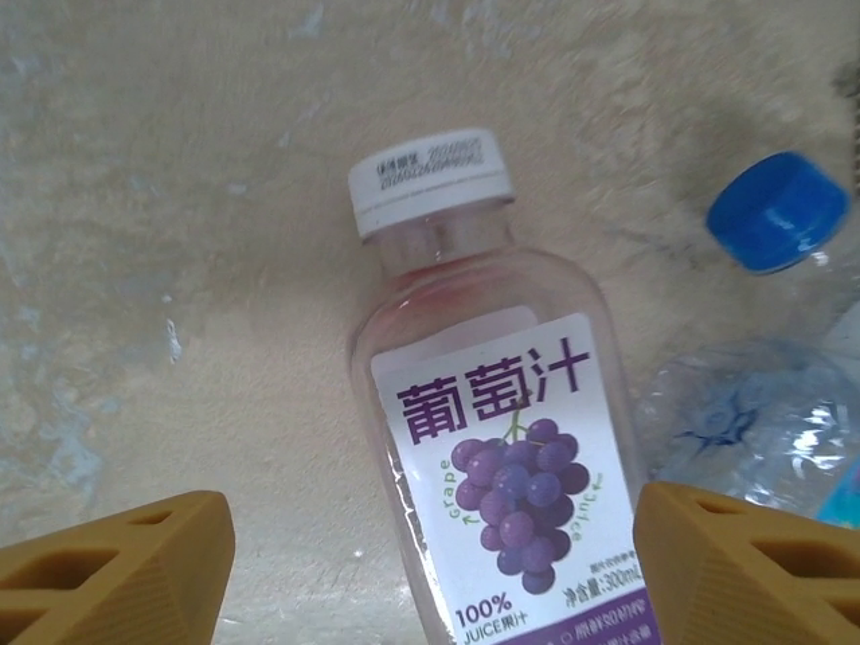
Give the grape-juice bottle's coordinates in the camera frame, in inches, with axes x right, y down, z forward. [0.6, 0.5, 4.8]
Compute the position of the colourful label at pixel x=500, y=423 relative to the camera in inches. Axis convention: x right, y down, z forward. [0.7, 1.0, 4.9]
